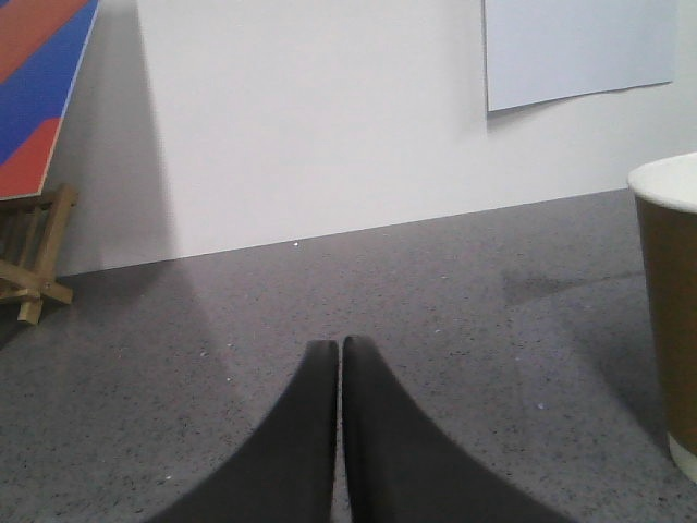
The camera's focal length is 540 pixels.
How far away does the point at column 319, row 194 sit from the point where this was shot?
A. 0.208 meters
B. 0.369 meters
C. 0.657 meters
C
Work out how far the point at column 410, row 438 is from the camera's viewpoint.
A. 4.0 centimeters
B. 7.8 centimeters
B
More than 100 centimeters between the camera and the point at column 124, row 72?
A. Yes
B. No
B
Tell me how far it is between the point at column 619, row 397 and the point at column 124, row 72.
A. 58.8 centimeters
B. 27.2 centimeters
A
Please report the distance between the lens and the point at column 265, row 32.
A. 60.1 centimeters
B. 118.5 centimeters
A
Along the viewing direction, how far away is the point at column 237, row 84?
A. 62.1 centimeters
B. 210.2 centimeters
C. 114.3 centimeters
A
